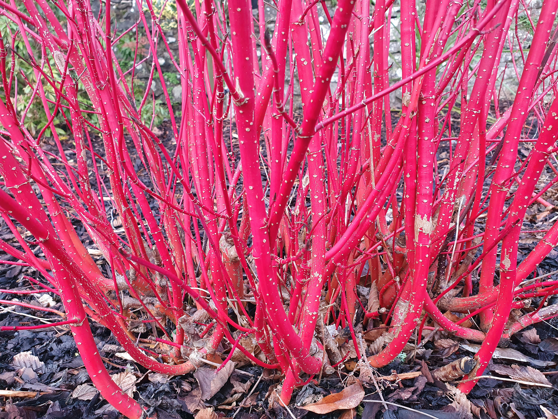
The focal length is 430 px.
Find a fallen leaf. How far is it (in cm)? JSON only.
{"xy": [338, 400], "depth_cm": 46.2}
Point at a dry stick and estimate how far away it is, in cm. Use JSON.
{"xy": [510, 380], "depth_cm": 48.7}
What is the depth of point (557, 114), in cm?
37.6
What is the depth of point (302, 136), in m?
0.276
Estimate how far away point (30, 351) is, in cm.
58.5
